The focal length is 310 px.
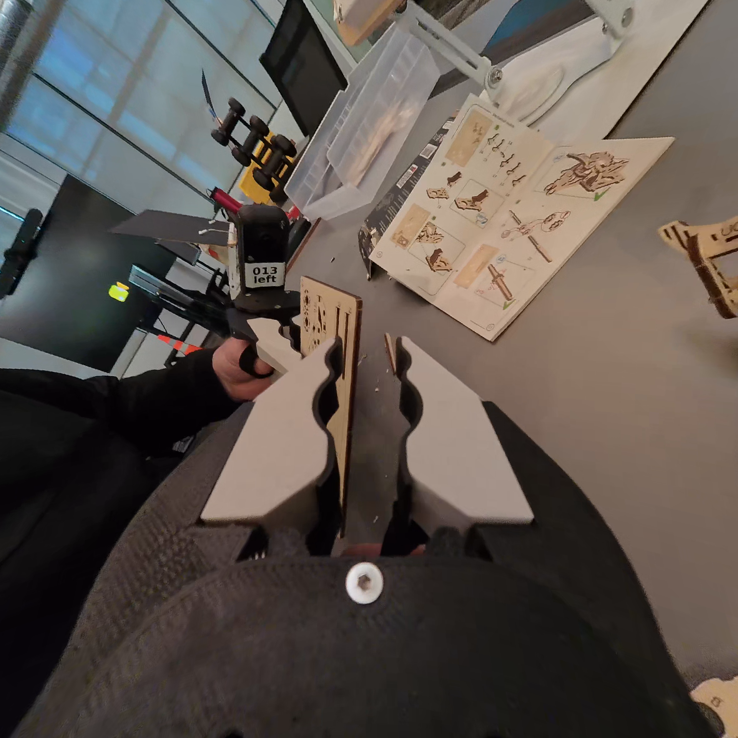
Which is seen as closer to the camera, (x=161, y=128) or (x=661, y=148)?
(x=661, y=148)

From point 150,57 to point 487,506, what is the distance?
5647mm

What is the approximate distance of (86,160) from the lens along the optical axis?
11.986 ft

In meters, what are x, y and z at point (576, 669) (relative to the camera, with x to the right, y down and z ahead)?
(0.028, 0.040, 0.041)

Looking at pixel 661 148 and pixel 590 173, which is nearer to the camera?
pixel 661 148

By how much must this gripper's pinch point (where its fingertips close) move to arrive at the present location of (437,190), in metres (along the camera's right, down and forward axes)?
(0.065, -0.156, 0.144)

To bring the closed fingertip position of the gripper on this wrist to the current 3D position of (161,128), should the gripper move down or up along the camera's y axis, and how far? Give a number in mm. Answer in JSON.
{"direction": "up", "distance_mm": 2971}

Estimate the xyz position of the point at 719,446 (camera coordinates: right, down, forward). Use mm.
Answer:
(145, 32, 128)

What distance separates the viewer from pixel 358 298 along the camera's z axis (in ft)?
0.503

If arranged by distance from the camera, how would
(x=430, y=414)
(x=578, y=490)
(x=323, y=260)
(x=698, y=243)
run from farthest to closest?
(x=323, y=260) → (x=698, y=243) → (x=430, y=414) → (x=578, y=490)

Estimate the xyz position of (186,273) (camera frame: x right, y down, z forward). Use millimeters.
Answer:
(-2369, -1241, 4022)

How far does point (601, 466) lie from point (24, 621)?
0.330m

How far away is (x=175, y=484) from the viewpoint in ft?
0.226

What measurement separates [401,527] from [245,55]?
18.800ft

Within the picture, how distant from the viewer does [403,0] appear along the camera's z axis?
0.264 m

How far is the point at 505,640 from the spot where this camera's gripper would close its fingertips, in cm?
12.3

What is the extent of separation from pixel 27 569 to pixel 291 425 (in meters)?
0.248

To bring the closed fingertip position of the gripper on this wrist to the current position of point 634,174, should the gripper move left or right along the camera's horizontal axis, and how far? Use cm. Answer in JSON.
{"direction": "right", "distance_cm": 17.3}

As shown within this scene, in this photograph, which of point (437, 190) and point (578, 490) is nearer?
point (578, 490)

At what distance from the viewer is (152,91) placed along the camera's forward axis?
3.688m

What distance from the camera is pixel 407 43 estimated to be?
49.1 centimetres

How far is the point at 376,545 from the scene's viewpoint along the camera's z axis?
0.754ft

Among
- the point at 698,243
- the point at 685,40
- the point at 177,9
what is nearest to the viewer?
the point at 698,243

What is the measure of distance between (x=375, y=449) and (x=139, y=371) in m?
4.946

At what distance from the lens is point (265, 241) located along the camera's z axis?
0.948 feet

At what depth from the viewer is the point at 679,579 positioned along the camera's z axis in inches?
4.75

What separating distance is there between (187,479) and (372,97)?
60.8cm
